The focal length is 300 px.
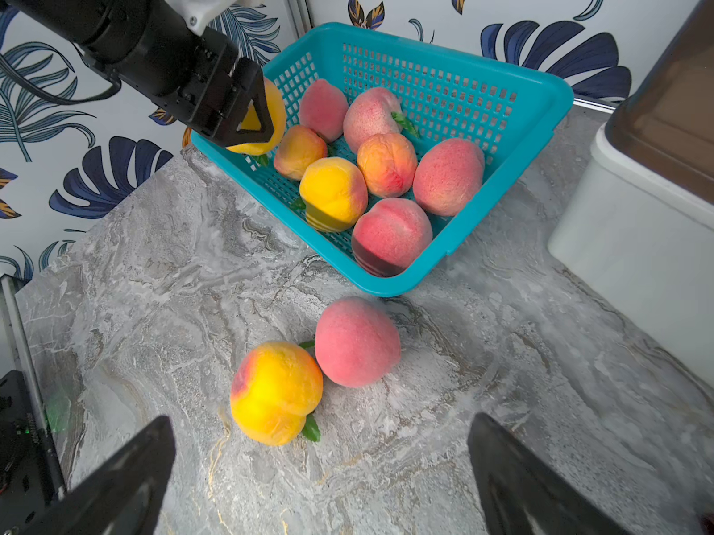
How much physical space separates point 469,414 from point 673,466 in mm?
133

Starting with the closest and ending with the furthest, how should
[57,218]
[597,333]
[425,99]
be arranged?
1. [597,333]
2. [425,99]
3. [57,218]

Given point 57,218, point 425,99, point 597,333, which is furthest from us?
point 57,218

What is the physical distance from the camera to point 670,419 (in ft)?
0.844

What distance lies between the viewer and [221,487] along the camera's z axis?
272 millimetres

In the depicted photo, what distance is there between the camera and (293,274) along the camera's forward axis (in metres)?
0.366

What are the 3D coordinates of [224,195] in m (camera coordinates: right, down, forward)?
(-0.212, -0.107, 0.453)

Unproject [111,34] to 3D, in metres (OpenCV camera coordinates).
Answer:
(-0.163, -0.144, 0.178)

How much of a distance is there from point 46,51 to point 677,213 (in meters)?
0.703

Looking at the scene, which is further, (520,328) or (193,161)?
(193,161)

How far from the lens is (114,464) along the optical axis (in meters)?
0.067

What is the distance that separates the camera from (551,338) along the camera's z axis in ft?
0.964

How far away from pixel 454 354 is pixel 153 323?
0.365m

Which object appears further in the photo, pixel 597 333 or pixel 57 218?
pixel 57 218

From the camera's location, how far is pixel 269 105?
293mm

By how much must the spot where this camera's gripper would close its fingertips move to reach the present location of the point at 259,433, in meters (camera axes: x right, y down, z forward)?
(-0.070, 0.076, 0.142)

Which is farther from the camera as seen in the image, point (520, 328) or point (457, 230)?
point (520, 328)

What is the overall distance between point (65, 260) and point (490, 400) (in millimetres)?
635

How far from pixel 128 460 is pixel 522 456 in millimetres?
98

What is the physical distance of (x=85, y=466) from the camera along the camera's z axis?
296 mm

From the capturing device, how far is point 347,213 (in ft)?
1.083

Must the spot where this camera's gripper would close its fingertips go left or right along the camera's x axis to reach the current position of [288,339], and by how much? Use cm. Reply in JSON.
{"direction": "left", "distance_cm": 6.9}

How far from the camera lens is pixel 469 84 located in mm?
341

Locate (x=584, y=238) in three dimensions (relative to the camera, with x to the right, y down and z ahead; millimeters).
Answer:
(186, -23, 271)

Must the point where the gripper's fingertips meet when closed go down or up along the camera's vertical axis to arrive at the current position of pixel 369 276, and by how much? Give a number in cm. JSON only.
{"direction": "up", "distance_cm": 4.3}

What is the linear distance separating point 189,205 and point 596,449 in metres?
0.545

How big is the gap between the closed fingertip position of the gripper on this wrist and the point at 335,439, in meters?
0.209
